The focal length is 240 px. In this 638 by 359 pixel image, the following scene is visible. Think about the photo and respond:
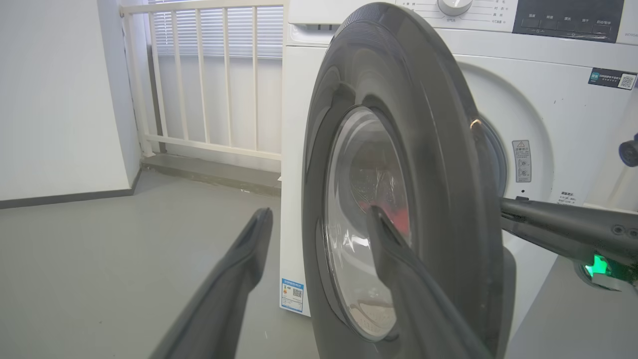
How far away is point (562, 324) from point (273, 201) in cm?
137.8

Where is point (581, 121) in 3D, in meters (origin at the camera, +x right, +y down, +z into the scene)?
(0.433, -0.116, 0.378)

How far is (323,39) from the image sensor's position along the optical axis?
0.456m

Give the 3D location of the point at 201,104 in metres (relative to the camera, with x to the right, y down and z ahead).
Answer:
(-0.779, -0.574, 1.577)

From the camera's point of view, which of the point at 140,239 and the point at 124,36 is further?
the point at 124,36

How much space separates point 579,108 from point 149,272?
1.232m

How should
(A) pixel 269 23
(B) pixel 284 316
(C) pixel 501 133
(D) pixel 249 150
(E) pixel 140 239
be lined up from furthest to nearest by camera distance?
1. (D) pixel 249 150
2. (A) pixel 269 23
3. (E) pixel 140 239
4. (B) pixel 284 316
5. (C) pixel 501 133

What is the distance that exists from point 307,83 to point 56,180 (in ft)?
5.305

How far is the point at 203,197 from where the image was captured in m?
1.499

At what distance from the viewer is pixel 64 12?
1.023 m

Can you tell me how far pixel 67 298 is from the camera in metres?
0.720

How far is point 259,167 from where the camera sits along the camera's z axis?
173.7 centimetres

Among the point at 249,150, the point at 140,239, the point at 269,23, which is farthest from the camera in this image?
the point at 249,150

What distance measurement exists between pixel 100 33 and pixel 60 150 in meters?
0.646

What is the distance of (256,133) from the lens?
154.7cm

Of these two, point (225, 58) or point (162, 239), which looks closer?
point (162, 239)

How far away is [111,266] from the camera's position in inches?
34.39

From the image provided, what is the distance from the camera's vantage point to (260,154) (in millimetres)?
1604

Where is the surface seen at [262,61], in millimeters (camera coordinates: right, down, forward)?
(-323, -739, 1357)

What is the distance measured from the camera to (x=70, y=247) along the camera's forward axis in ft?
3.117

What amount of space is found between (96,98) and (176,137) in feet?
1.832

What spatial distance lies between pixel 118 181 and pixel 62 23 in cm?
81.4

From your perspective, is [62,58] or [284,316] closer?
[284,316]
